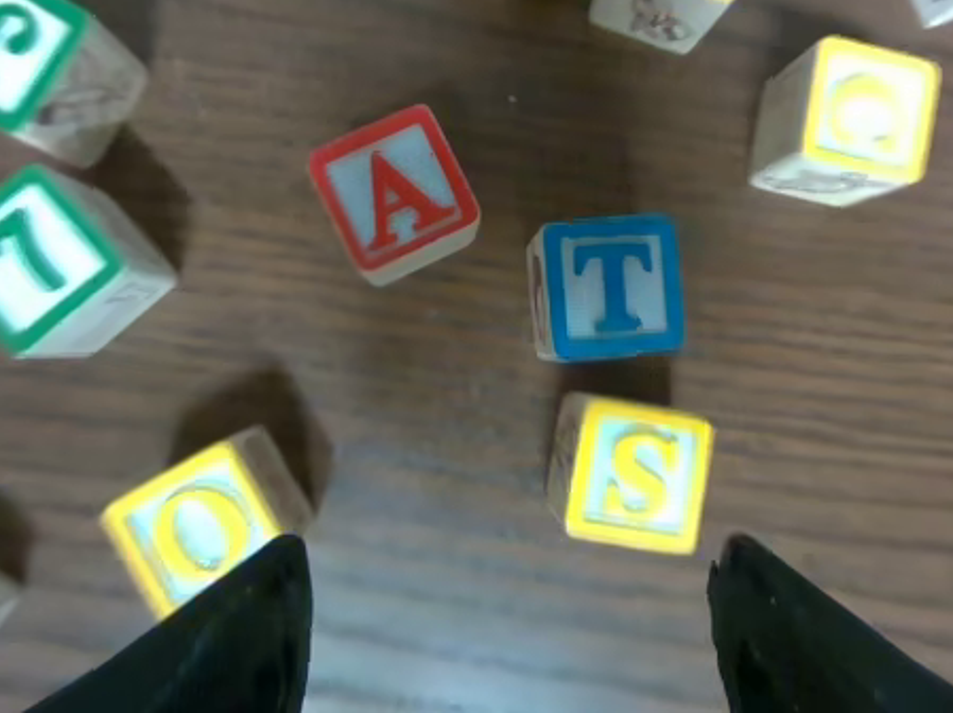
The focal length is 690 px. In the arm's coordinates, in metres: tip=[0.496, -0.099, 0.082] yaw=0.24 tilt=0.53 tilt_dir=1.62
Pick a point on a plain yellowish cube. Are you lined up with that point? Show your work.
Plain yellowish cube: pixel (852, 100)
Where the gripper would land: (464, 481)
Offset right in the image ~ 0.086 m
Offset up in the image ~ 0.091 m
Image right, in the arm's axes = (cos(yaw), sin(yaw)) = (cos(0.24), sin(0.24)) = (0.971, 0.238)
Image up, in the arm's axes = (-sin(yaw), cos(yaw)) = (-0.238, 0.971)
Move = offset right * image right + offset up * image up = 0.086 * (0.971, 0.238) + 0.091 * (-0.238, 0.971) = (0.062, 0.109) m
New position = tip + move = (0.496, -0.099) + (0.062, 0.109) = (0.558, 0.010) m
Length of the move = sqrt(0.062**2 + 0.109**2) = 0.125 m
Lined up (within 0.02 m)? 0.125 >= 0.02, so no
